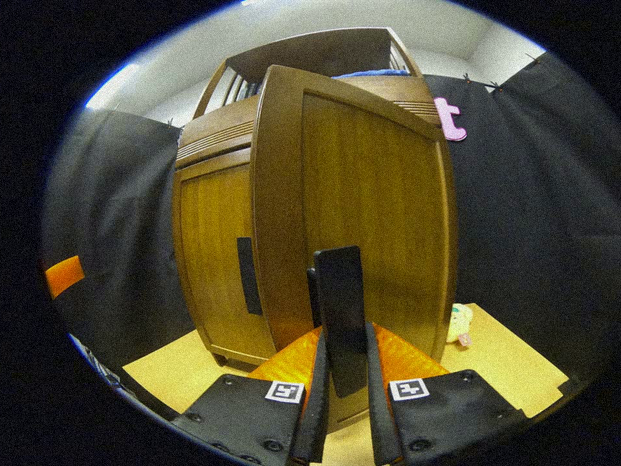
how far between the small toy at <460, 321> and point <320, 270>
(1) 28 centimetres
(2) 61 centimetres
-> 2
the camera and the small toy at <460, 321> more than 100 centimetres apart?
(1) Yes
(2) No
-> 2
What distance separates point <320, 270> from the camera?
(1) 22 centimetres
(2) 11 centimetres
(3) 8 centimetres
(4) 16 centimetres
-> 2
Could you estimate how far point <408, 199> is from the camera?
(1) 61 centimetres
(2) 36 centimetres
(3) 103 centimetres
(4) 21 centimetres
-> 4
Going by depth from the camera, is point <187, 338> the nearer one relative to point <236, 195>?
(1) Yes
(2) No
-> 2
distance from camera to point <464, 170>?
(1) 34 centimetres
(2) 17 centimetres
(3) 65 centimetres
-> 3
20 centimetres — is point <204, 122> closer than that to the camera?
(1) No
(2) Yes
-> 1
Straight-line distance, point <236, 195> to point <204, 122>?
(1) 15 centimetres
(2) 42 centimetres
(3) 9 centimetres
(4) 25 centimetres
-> 4
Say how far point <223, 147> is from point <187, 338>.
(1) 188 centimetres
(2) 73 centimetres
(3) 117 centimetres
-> 2
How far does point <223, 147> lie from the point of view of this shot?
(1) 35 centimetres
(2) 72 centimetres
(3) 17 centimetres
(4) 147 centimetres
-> 1
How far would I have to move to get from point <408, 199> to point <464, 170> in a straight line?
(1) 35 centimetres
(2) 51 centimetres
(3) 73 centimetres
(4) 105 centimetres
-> 3
